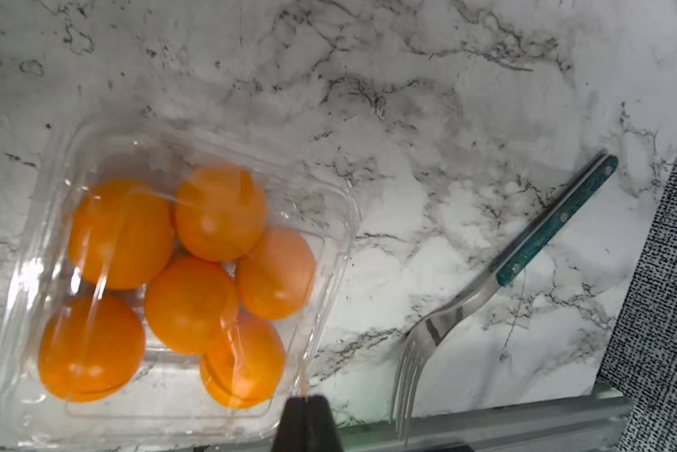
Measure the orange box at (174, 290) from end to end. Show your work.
Actual span ~ 12.9 cm
Endpoints: (134, 443), (215, 134)
Apparent span = sqrt((215 - 134)**2 + (443 - 134)**2) = 319 px
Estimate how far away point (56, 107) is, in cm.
13.6
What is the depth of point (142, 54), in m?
0.143
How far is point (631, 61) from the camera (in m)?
0.269
